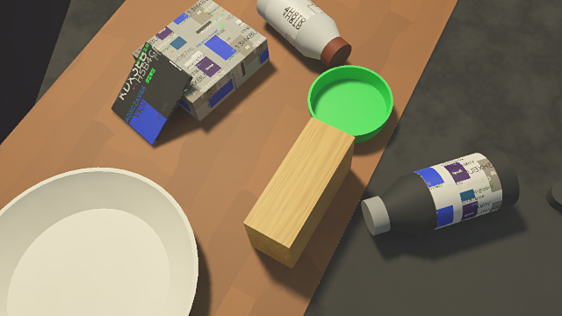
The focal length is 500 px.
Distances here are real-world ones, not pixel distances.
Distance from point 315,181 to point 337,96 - 0.13 m
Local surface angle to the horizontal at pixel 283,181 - 0°
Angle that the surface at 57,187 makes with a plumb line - 44°
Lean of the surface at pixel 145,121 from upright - 55°
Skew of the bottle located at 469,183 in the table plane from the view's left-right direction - 17°
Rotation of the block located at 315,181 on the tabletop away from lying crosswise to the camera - 60°
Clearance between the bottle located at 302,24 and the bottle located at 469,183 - 0.14 m
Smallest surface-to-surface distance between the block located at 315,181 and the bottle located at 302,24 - 0.08 m
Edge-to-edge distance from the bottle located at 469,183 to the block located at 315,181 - 0.03 m
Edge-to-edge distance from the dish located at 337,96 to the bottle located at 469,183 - 0.05 m
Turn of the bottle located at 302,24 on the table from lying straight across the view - 51°
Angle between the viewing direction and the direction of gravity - 28°
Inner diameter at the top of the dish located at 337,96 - 0.08 m
